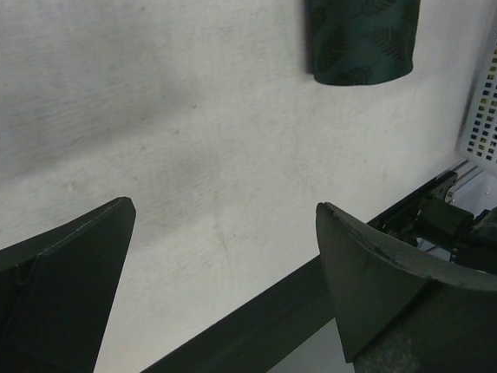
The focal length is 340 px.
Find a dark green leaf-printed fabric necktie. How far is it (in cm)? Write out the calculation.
Position in the image: (364, 10)
Edges: (310, 25), (416, 25)
Apparent size = 416 − 310 = 106 px
Real size ≈ 7.2 cm
Depth = focal length × real size ÷ apparent size = 340 × 7.2 ÷ 106 = 23.1 cm
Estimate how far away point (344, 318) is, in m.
0.111
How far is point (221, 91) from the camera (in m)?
0.233
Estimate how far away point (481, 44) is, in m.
0.444
